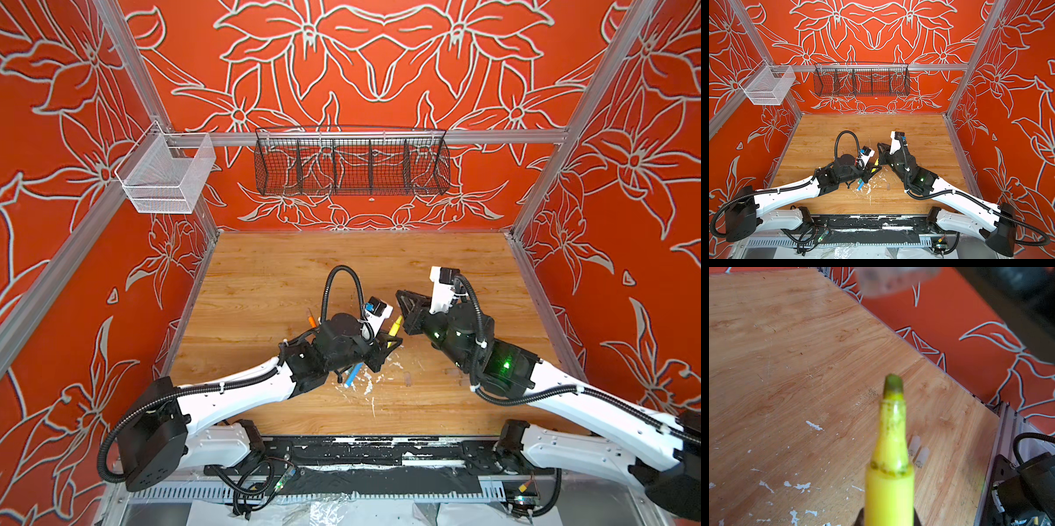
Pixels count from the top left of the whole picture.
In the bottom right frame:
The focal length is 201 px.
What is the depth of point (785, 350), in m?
0.39
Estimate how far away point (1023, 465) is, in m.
0.31
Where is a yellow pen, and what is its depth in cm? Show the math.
Position in the image: (888, 479)
Opposite edges: (865, 480), (914, 482)
Span in pixels = √((914 − 865)² + (482 − 480)²) = 49 px
Physical span ≈ 1.4 cm
Depth = focal length × physical span ÷ span in pixels = 201 × 1.4 ÷ 49 = 5.7 cm
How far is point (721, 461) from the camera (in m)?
0.25
